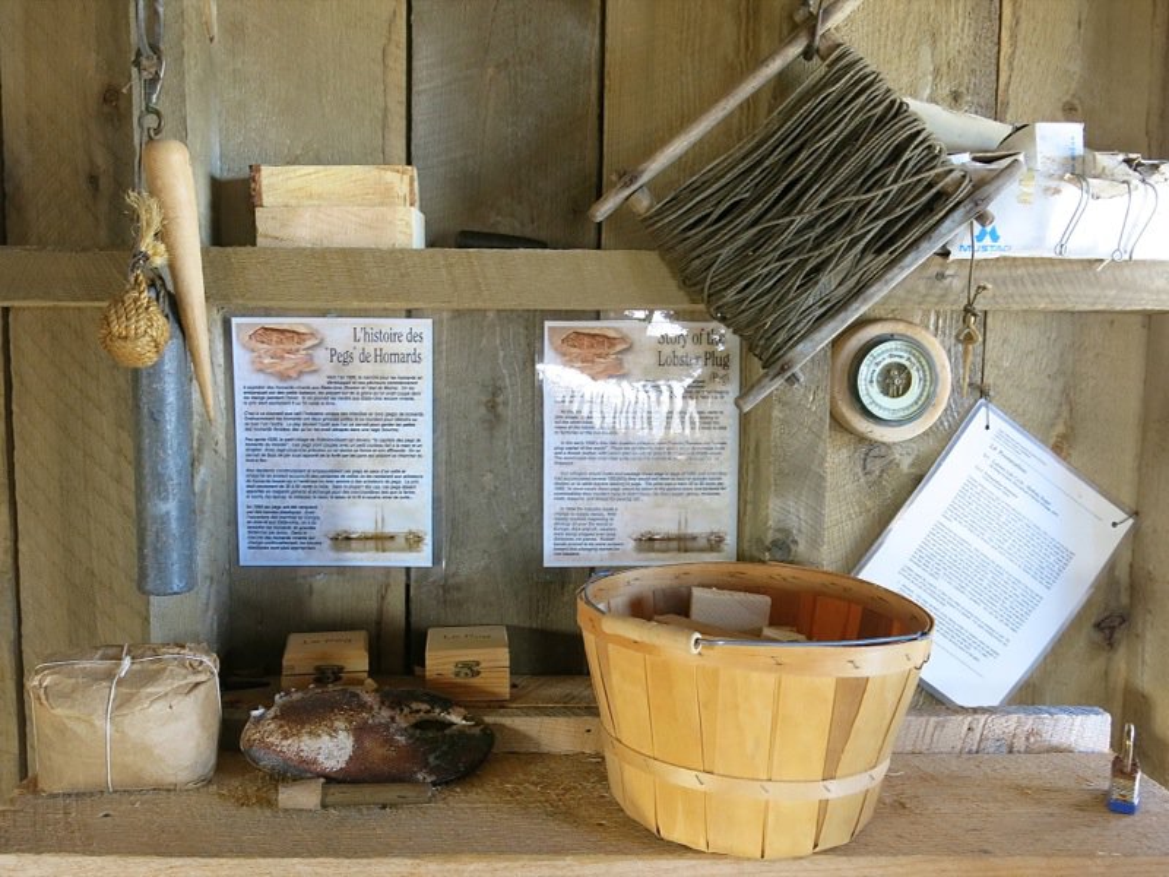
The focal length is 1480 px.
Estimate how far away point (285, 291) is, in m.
1.52
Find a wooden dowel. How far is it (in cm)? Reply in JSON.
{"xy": [884, 279], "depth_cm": 147.8}
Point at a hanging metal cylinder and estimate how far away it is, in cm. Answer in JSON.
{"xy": [164, 471], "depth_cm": 145.9}
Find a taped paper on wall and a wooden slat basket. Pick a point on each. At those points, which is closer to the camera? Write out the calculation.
Taped paper on wall: pixel (995, 556), depth ≈ 171.3 cm
Wooden slat basket: pixel (750, 703), depth ≈ 131.0 cm
Depths: 131.0 < 171.3
Closer: wooden slat basket
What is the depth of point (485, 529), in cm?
169.5
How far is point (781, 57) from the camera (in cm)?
151.8
